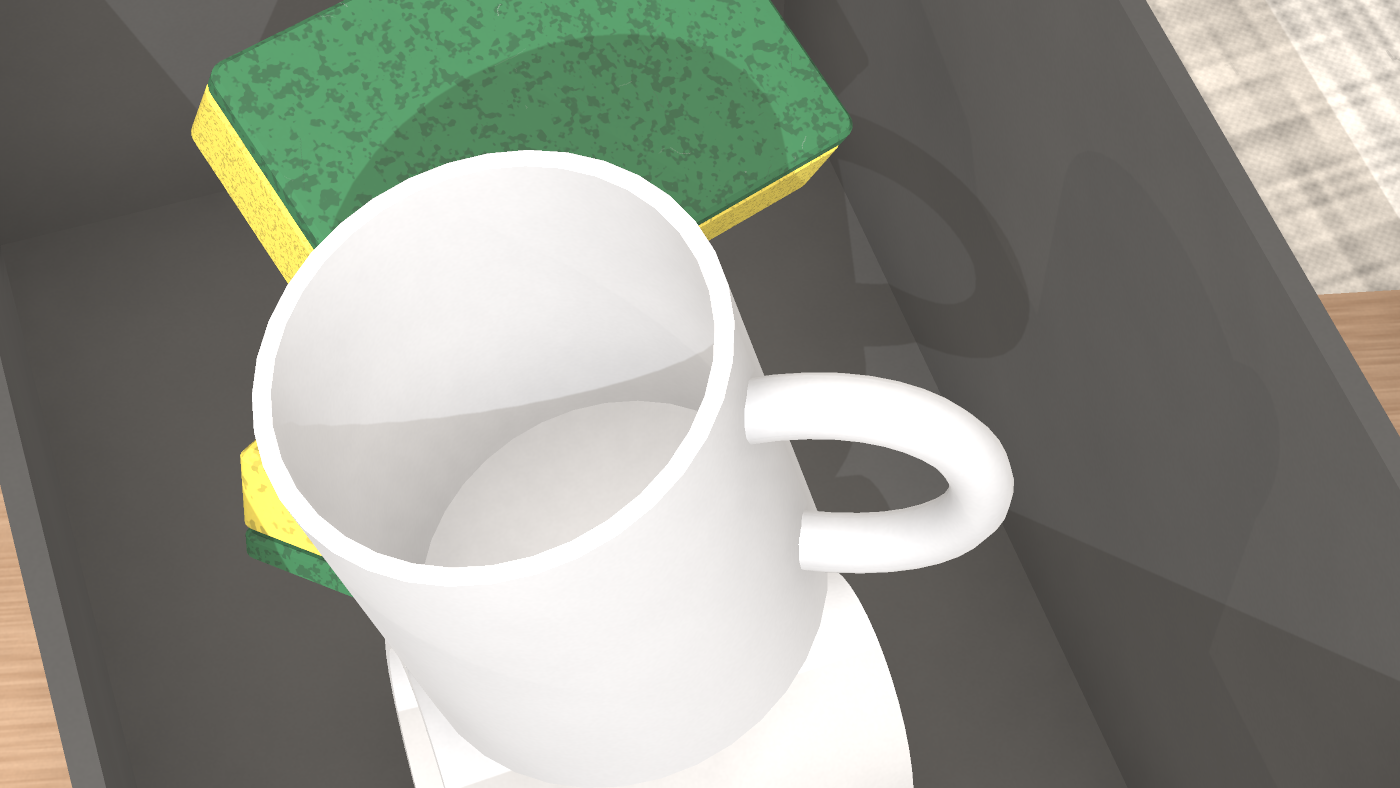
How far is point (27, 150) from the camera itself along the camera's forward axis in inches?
24.43

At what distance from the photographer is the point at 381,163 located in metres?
0.507

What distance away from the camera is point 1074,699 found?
1.908 feet

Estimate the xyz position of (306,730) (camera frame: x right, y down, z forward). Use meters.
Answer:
(-0.081, 0.069, 0.573)

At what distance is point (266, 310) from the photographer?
2.080ft

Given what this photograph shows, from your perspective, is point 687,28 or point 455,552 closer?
point 455,552

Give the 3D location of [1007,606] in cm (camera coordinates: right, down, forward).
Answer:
(6.5, 4.5, 59.4)

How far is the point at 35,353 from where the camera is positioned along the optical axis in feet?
2.052

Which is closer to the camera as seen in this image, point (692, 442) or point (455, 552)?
point (692, 442)

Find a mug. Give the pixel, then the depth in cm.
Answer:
[540, 420], 49.7 cm

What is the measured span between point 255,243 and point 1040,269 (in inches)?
7.83

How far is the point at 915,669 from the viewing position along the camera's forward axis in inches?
23.02

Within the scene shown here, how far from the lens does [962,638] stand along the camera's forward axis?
23.19 inches

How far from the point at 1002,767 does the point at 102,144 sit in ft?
0.798

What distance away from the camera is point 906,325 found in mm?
636

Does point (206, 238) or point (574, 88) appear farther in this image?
point (206, 238)

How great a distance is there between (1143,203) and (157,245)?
259 mm

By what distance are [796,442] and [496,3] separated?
0.138 m
